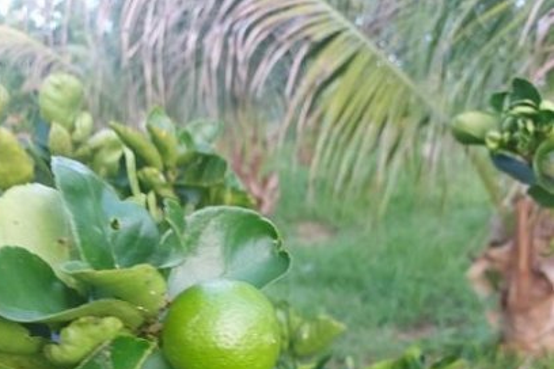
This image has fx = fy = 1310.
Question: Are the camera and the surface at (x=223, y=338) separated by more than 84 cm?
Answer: no

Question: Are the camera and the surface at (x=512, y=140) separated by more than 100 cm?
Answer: no

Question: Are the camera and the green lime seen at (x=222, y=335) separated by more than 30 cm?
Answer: yes

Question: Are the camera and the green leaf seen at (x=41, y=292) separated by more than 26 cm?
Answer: yes

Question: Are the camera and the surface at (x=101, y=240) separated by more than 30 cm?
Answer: yes

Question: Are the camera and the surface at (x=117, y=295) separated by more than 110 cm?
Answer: no

